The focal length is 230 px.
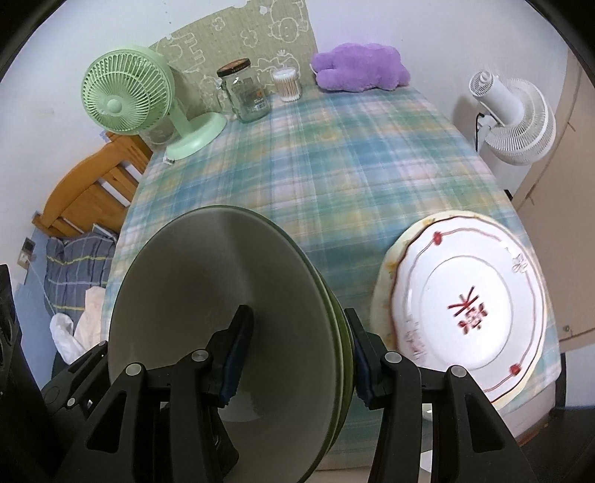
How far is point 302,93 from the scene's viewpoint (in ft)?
1.482

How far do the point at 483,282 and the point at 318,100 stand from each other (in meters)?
0.460

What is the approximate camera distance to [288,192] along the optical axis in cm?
31.1

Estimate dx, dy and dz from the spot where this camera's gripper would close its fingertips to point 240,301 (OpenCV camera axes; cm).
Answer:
(-2.9, -1.3, -1.8)

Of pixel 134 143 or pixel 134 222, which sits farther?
pixel 134 143

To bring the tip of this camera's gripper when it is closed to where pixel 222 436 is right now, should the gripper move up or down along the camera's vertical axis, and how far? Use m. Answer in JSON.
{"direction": "down", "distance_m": 0.023}

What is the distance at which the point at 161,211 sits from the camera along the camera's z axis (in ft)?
1.215

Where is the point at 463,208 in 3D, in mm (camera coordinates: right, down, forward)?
(219, -60, 237)

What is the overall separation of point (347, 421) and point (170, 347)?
6.85 inches

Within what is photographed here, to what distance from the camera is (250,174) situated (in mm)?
347

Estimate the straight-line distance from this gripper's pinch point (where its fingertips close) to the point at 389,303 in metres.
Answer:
0.089

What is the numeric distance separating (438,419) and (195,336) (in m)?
0.126

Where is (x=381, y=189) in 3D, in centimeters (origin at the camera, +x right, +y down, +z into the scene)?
(11.3, -8.5, 27.8)

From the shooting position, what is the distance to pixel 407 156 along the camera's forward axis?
29.4 cm

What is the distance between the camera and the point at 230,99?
38.0 centimetres

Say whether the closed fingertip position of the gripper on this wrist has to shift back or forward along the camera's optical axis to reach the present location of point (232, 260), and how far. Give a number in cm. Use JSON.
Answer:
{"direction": "back", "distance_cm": 2.6}

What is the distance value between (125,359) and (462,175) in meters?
0.418

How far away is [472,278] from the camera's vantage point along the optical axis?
0.177 m

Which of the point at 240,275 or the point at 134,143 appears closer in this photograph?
the point at 240,275

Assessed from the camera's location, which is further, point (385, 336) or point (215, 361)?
point (385, 336)

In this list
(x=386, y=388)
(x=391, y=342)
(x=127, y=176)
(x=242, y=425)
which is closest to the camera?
(x=386, y=388)

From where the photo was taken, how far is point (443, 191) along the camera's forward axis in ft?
0.834

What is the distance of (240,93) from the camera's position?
1.195 feet

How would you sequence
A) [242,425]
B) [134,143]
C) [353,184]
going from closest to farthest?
[242,425] < [353,184] < [134,143]

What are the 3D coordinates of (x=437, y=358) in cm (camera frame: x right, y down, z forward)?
(11.9, 8.7, 15.2)

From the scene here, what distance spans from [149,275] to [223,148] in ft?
1.256

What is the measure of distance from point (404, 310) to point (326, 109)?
0.411 m
